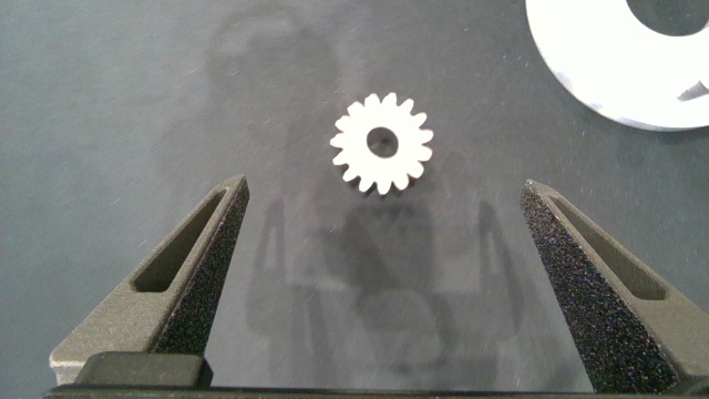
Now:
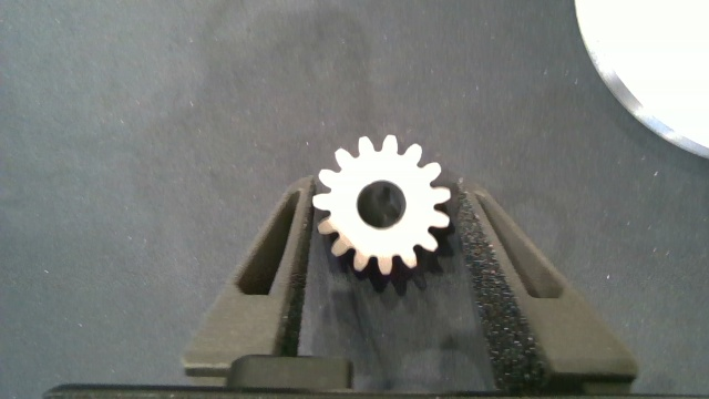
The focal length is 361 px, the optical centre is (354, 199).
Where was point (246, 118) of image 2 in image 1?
[278, 85]
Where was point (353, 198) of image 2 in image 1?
[363, 136]
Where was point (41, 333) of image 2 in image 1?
[115, 247]
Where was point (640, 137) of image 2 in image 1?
[573, 106]
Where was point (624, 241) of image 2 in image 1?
[560, 182]
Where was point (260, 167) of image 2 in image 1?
[288, 122]
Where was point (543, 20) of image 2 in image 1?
[503, 18]
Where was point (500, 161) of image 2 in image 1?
[469, 121]
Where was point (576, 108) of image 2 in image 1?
[526, 83]
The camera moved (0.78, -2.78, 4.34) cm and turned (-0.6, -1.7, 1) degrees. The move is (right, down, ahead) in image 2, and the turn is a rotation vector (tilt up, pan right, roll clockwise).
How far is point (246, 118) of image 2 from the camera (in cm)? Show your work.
Same point in image 1: (278, 85)
Lens distortion: small
With the camera's turn undone = (278, 85) rotated by (0.6, 1.7, -1) degrees = (287, 83)
Disparity in x = 287 − 246 = 41 px
Pixels from centre = 287 − 354 = -67 px
Depth = (focal length × move right − pixels from centre × move ahead) / disparity = (361 × 0.78 − (-67) × 4.34) / 41 = (281.58 − (-290.78)) / 41 = 572.36 / 41 = 14.0 cm
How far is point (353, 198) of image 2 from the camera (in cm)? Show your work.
Same point in image 1: (363, 136)
Lens distortion: small
With the camera's turn undone = (363, 136) rotated by (0.6, 1.7, -1) degrees = (373, 132)
Disparity in y = 132 − 198 = -66 px
Pixels from centre = 132 − 199 = -67 px
Depth = (focal length × move down − pixels from centre × move ahead) / disparity = (361 × (-2.78) − (-67) × 4.34) / (-66) = (-1003.58 − (-290.78)) / (-66) = -712.8 / (-66) = 10.8 cm
